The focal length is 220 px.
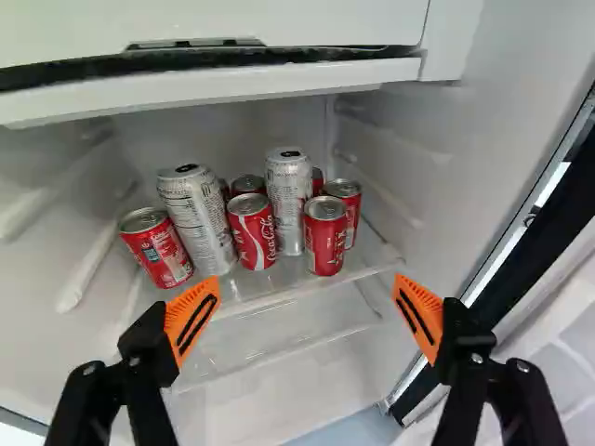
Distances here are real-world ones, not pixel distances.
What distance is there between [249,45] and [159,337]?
183 millimetres

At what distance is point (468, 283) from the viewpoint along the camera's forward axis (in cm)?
25.6

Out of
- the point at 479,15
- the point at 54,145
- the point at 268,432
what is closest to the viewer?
the point at 479,15

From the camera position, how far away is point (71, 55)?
118 millimetres

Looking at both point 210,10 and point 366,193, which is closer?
point 210,10

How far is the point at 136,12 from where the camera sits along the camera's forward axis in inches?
4.57

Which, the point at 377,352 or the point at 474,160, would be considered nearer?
the point at 474,160

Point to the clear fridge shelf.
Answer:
(278, 295)

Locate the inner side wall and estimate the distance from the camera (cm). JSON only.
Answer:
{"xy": [447, 157], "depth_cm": 23.4}

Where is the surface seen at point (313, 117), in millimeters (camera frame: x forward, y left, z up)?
(454, -16, 235)

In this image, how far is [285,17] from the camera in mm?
139

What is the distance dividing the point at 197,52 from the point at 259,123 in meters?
0.305

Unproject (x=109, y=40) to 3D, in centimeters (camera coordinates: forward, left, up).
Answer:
(11.9, 11.1, 10.8)

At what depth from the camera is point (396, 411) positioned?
0.483 m

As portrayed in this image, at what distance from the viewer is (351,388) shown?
528 mm

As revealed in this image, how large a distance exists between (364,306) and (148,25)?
501 mm

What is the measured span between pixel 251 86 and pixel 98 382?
0.192 m

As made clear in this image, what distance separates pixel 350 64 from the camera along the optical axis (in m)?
0.170

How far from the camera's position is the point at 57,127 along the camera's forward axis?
231mm
